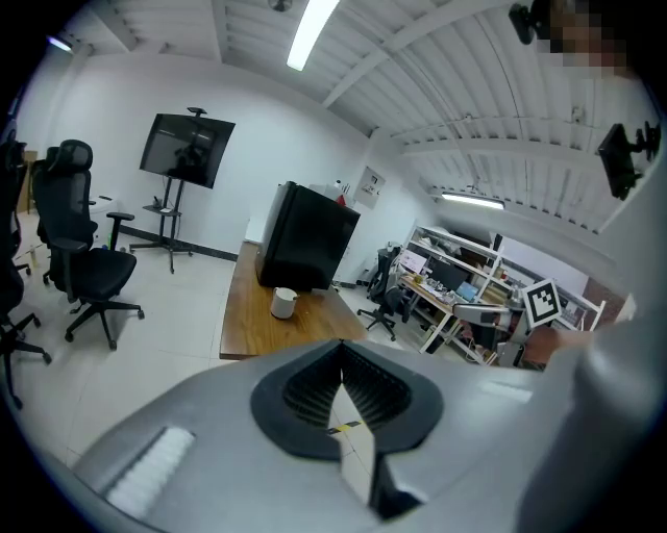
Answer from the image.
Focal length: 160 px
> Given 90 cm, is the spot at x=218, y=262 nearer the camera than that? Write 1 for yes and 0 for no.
0
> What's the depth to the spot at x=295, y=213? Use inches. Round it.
24 in
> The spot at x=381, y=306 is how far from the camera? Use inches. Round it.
71 in
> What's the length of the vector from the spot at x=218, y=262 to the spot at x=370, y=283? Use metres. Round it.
2.79 m
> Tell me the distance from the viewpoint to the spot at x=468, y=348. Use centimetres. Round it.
203 cm
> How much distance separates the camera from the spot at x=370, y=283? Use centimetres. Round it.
329 cm
